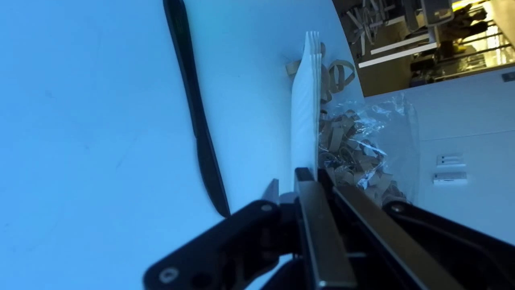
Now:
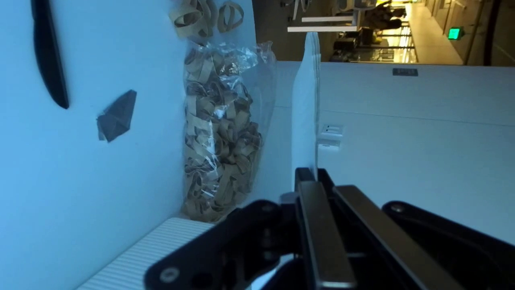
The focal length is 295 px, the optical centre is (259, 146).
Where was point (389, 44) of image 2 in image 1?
[476, 49]
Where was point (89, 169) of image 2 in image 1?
hidden
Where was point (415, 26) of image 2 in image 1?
[504, 22]
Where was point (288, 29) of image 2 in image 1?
[359, 65]
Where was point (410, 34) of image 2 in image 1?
[499, 32]
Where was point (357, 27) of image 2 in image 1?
[437, 43]
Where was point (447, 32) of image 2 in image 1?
out of view
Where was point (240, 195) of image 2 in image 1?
hidden
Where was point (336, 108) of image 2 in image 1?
[444, 134]
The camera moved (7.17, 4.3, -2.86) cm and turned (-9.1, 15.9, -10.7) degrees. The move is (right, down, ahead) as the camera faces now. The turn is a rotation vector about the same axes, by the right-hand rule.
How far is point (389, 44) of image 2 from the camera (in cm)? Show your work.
In image 1: (476, 49)
Lens distortion: small
Corrected for the turn = (476, 49) rotated by (9.1, -15.9, 10.7) degrees = (392, 45)
Disparity in x = 392 − 389 = 3 px, too small to triangulate
Depth ≈ 585.0 cm
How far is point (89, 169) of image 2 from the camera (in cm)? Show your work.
In image 1: hidden, so can't triangulate
Depth ≈ 29.2 cm
